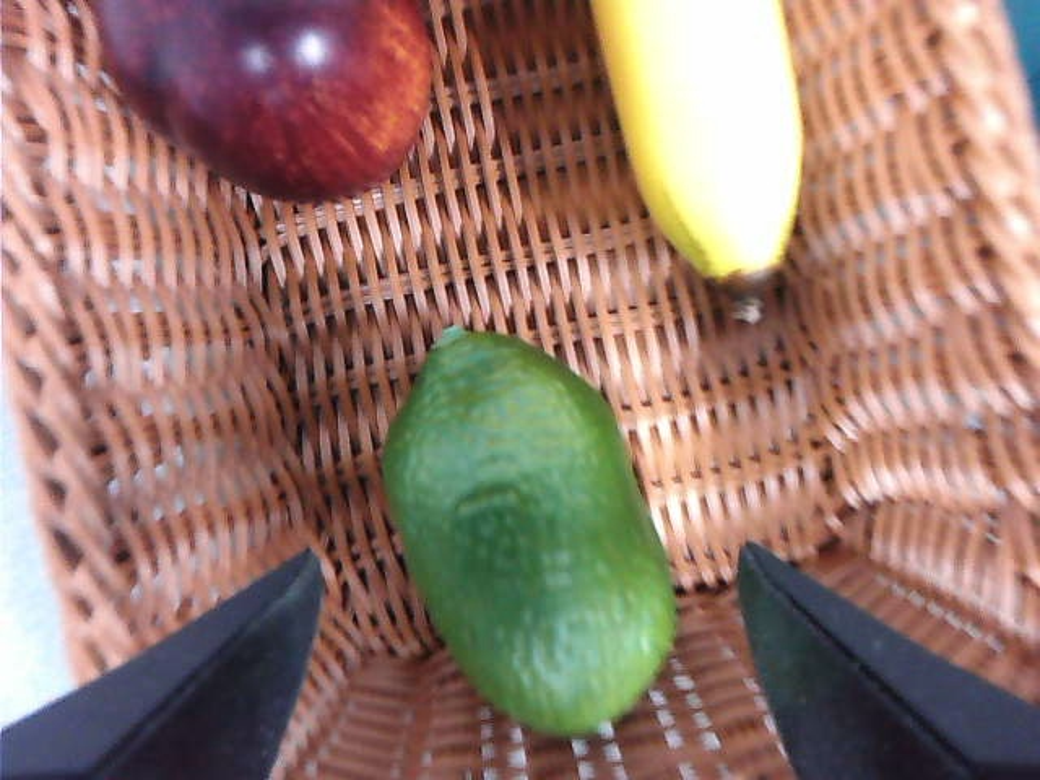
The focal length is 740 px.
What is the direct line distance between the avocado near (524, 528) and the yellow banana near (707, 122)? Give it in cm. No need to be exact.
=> Approximately 9cm
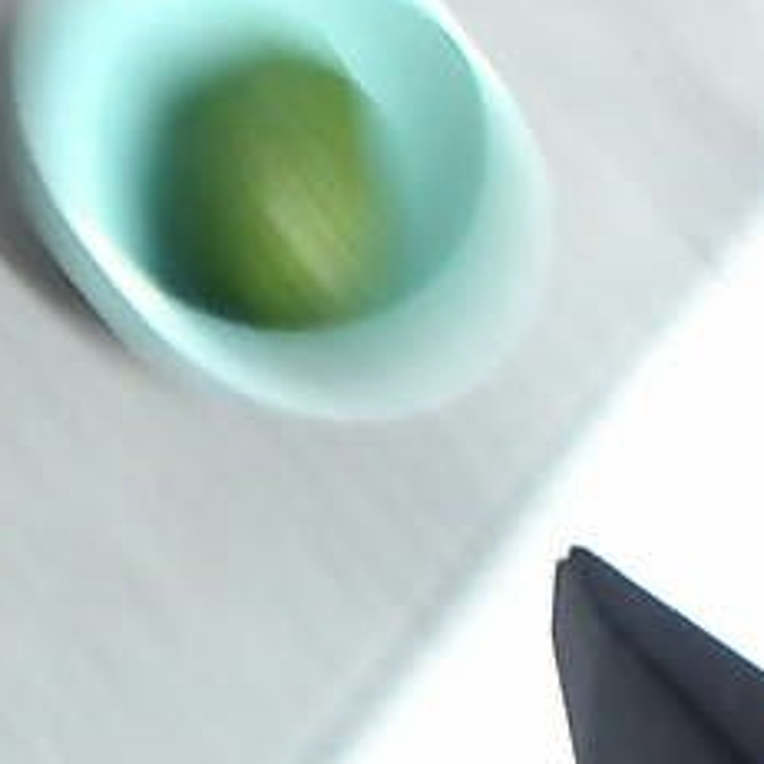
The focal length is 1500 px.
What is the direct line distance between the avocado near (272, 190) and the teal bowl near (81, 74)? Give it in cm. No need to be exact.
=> Approximately 6cm
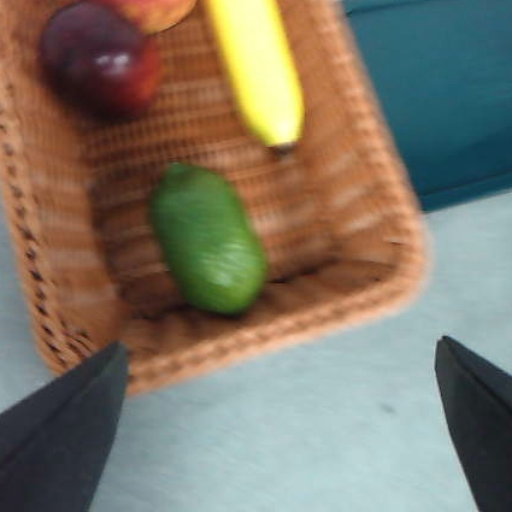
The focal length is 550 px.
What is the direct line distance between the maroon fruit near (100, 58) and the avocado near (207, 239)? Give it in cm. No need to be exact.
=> Approximately 11cm
